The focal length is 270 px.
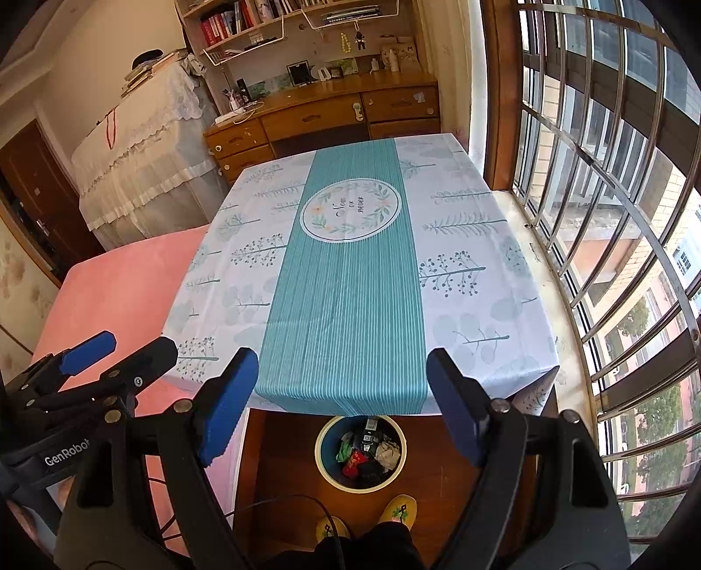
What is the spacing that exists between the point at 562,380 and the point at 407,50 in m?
1.57

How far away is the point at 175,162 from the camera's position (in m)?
1.17

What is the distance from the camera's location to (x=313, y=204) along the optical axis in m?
0.56

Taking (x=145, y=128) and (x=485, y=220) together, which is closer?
(x=485, y=220)

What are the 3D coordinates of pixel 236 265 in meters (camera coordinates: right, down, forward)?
(-0.207, -0.020, 0.497)

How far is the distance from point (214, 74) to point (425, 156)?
133.2 centimetres

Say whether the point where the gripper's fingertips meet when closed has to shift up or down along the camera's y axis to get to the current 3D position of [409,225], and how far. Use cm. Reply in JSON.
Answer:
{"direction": "up", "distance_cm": 12.5}

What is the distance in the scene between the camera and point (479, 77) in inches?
23.07

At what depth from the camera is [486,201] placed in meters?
0.46

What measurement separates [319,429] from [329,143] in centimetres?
122.6

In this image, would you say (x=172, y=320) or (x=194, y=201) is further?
(x=194, y=201)

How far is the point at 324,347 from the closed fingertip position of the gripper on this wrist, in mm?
234

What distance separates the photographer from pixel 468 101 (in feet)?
2.16

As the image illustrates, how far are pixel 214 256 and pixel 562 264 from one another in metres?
0.96

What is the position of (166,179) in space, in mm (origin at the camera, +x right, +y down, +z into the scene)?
(-1016, -555, 1236)

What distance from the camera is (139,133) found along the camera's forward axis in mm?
1107

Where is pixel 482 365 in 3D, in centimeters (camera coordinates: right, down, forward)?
(17.1, 11.0, 28.7)

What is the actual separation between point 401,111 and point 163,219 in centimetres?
153.8

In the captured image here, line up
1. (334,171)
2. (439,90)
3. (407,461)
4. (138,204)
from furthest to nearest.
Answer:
(138,204), (439,90), (407,461), (334,171)

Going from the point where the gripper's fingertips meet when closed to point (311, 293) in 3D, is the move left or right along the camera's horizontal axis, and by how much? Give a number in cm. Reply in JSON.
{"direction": "left", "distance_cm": 5.0}

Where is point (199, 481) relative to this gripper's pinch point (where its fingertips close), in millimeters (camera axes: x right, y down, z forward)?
(-38, 16, -83)

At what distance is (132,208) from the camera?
135.8 cm

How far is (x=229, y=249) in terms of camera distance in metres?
0.54

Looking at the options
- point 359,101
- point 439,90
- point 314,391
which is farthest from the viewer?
point 359,101

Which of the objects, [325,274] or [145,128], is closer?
[325,274]

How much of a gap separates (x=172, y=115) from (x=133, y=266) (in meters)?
0.85

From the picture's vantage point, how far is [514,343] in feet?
0.95
